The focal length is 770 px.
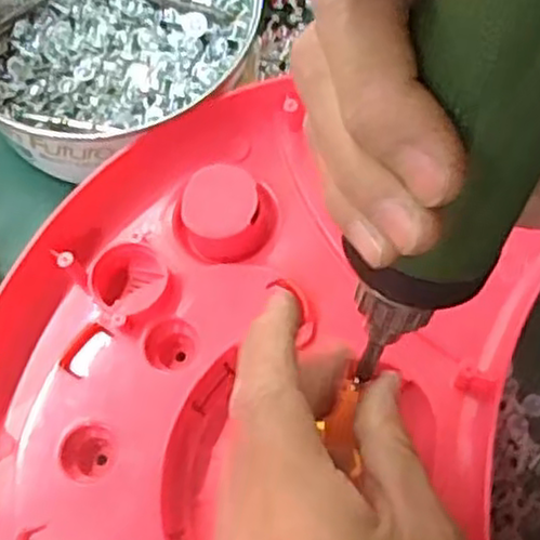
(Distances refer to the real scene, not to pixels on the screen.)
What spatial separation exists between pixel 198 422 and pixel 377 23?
0.20 metres

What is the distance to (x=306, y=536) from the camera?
0.19 meters

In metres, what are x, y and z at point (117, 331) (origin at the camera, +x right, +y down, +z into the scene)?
(-0.061, 0.025, 0.307)

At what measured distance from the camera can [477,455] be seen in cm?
27.5

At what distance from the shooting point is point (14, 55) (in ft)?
1.25

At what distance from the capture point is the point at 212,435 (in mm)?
311

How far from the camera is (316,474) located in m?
0.20

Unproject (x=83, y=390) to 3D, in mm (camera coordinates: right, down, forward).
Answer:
(-72, 47, 297)

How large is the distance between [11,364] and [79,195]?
0.240ft

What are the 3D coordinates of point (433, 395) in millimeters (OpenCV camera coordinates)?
(63, 48, 291)

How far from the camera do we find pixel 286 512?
0.19 m

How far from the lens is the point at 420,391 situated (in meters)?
0.29

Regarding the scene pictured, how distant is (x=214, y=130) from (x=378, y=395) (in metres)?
0.14

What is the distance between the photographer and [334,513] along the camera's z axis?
19.1 centimetres

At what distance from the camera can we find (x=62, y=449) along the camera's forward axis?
0.29m
